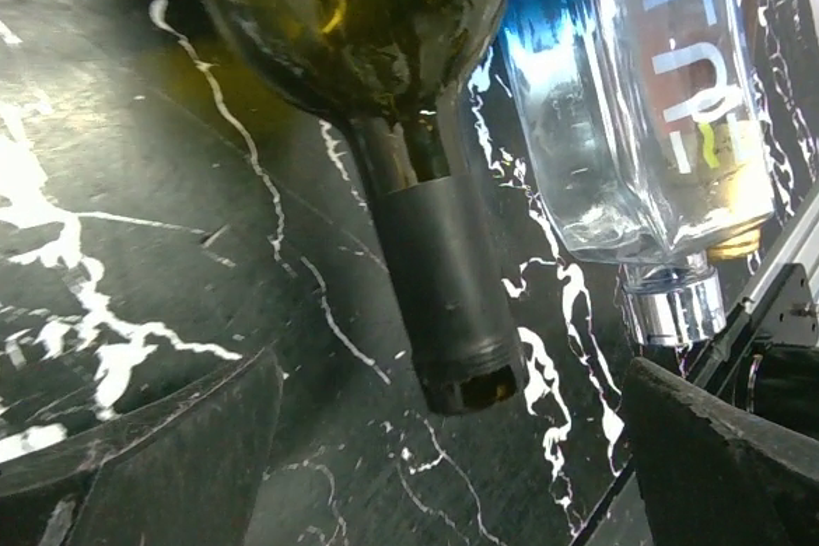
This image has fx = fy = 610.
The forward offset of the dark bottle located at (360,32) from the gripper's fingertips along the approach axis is 4.2 centimeters.
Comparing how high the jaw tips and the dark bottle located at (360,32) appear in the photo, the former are lower.
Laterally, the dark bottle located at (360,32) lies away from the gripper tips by 1.8 centimeters to the left.
